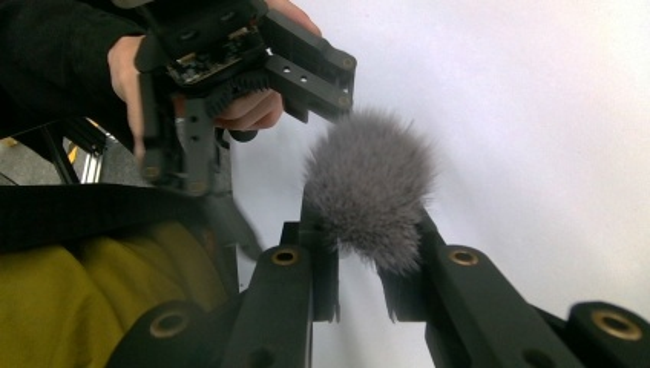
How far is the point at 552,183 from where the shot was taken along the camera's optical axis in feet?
0.772

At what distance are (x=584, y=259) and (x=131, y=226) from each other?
16.24 inches

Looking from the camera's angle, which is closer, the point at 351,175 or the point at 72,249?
the point at 351,175

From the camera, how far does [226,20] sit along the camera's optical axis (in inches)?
6.48

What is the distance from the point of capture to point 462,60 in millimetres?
314

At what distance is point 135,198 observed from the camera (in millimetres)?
354

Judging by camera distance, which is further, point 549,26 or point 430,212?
point 549,26

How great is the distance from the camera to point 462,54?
1.044ft

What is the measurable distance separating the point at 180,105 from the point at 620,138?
29.9 centimetres

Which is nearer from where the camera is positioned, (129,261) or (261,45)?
(261,45)

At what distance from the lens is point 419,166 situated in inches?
3.00

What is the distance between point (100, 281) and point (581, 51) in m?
0.477

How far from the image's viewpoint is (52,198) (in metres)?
0.290

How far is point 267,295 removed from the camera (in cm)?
6.0

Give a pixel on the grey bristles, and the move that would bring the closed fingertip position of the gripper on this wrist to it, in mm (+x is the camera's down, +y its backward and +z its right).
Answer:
(373, 187), offset (-5, 38, 2)

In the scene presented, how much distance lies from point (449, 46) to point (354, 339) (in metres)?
0.281

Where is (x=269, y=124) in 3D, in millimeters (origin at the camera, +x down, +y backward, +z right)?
(-41, -239, -40)

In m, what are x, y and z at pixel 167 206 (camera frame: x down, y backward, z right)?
(0.028, -0.390, -0.184)
